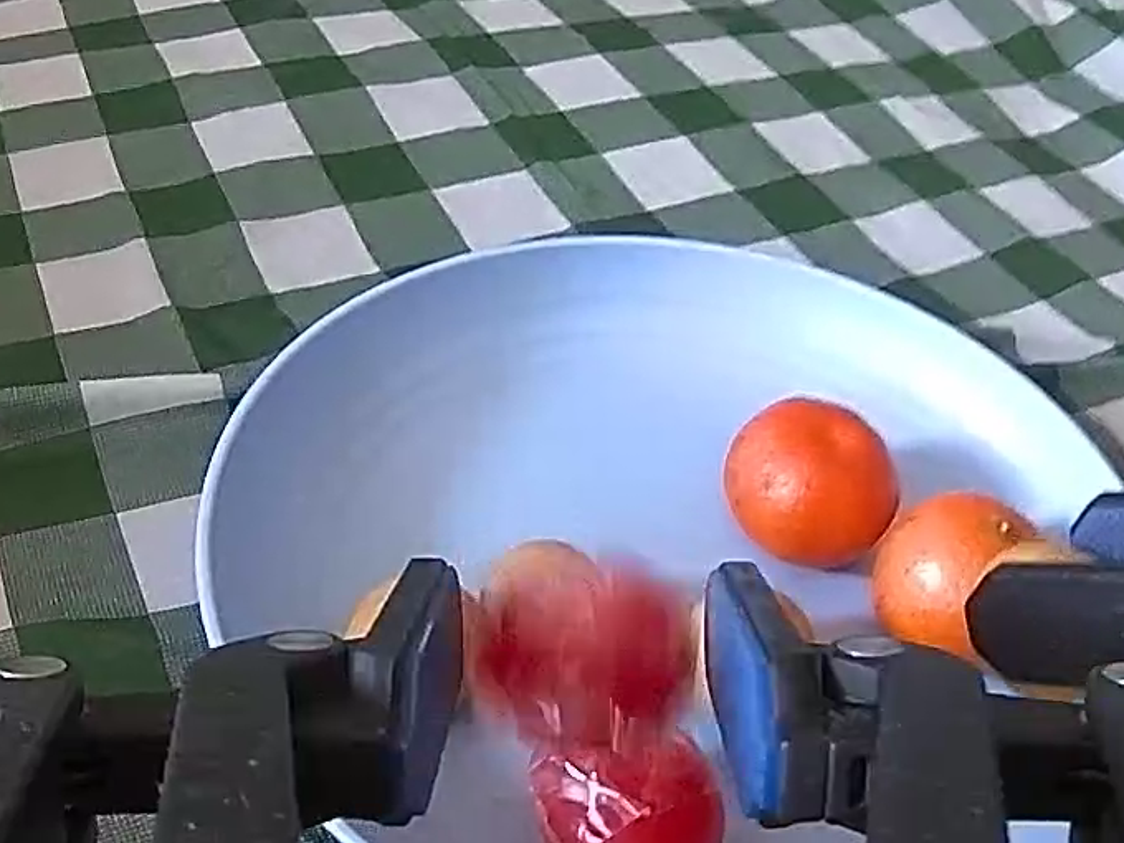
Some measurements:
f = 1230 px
Counting pixel columns from the left edge, does the red round plastic-wrapped fruit at (627, 812) sit in a higher-numbered column than the orange fruit at (810, 485)?
[A] yes
[B] no
[B]
To check whether a tray fits between them, you run a ruler from the red round plastic-wrapped fruit at (627, 812) toward the orange fruit at (810, 485). Which way in the picture does it point, right or left?
[A] right
[B] left
[A]
With y measured downward from the top of the image, whose center has the lower y number, the orange fruit at (810, 485) or the red round plastic-wrapped fruit at (627, 812)?
[A] the red round plastic-wrapped fruit
[B] the orange fruit
[B]
